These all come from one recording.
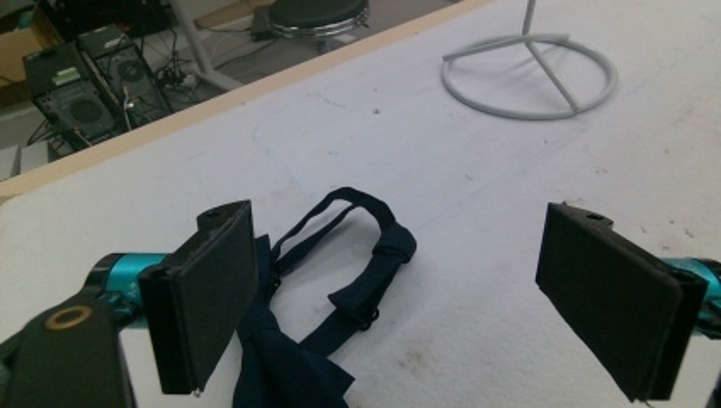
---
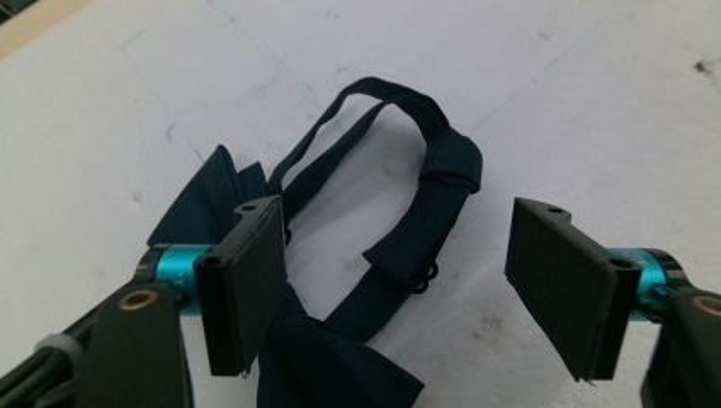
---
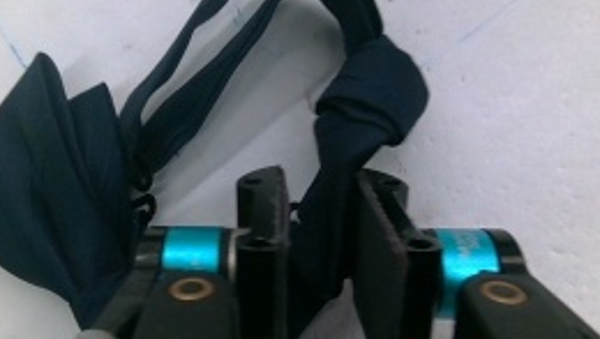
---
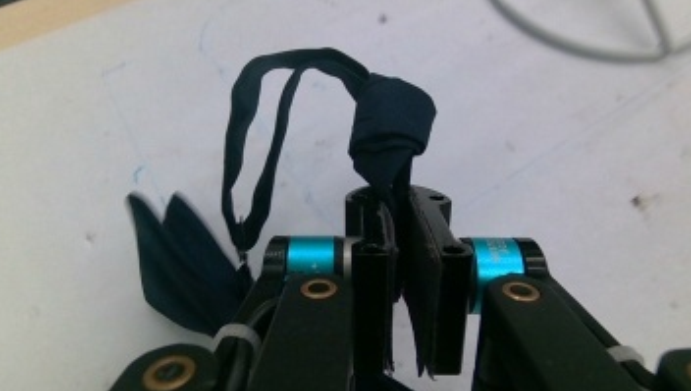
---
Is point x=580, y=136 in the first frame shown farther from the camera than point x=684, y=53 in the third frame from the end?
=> Yep.
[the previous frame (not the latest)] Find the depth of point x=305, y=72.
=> About 4.9 in.
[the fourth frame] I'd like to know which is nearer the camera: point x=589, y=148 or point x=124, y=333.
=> Point x=124, y=333.
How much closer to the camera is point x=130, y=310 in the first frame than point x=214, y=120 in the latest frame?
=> 5.3 in.
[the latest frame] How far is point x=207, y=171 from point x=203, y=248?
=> About 1.5 in.
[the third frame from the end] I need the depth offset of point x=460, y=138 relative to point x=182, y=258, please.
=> About 2.0 in.
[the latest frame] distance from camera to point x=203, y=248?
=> About 6.8 in.
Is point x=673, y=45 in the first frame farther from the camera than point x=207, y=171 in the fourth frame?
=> Yep.
